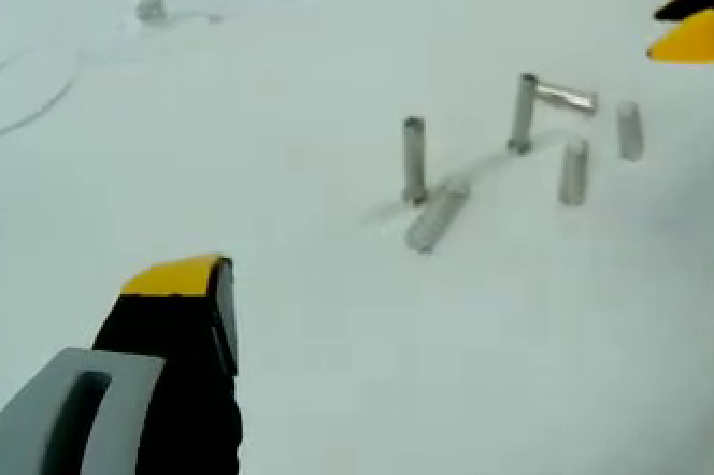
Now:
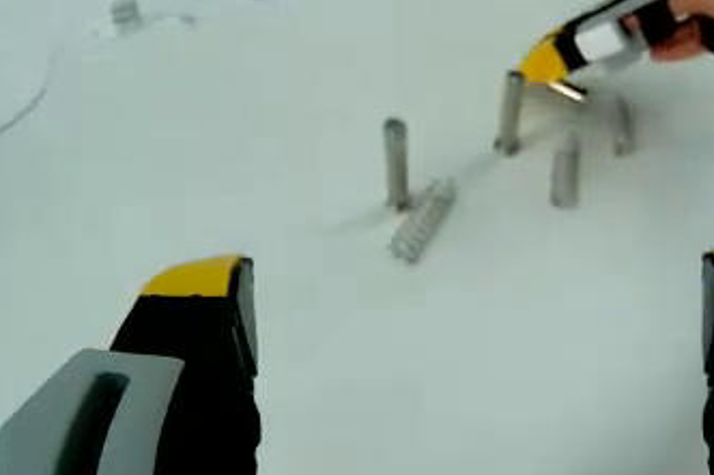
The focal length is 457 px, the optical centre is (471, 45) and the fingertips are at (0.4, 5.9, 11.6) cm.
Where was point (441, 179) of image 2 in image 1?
[456, 176]
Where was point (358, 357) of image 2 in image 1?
[368, 344]
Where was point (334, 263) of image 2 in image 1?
[347, 255]
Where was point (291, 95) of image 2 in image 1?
[313, 93]
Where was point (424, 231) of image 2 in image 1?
[438, 224]
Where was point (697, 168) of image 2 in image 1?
[705, 171]
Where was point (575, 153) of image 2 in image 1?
[583, 154]
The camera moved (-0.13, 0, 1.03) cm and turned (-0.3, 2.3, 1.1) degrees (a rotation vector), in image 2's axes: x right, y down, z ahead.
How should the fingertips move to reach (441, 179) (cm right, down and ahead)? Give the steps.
Same point in image 1: (456, 176)
Lens distortion: small
Without the rotation = (456, 176) rotated by (0.3, -2.3, -1.1) degrees = (440, 174)
Shift in y = 174 − 179 = -5 px, too small to triangulate
Depth by eye ≈ 26.7 cm
Right of the camera ≈ -1.8 cm
Down from the camera ≈ 8.1 cm
From the fingertips = (right, down, depth) − fingertips = (-1.8, 8.1, 26.7) − (0.4, 5.9, 11.6) = (-2.2, 2.2, 15.1) cm
Between the fingers? no
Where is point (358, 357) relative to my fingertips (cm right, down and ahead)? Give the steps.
Same point in image 1: (368, 344)
Lens distortion: too large to triangulate
Depth by eye ≈ 16.1 cm
Right of the camera ≈ -4.9 cm
Down from the camera ≈ 13.6 cm
From the fingertips = (right, down, depth) − fingertips = (-4.9, 13.6, 16.1) − (0.4, 5.9, 11.6) = (-5.3, 7.7, 4.5) cm
Between the fingers? no
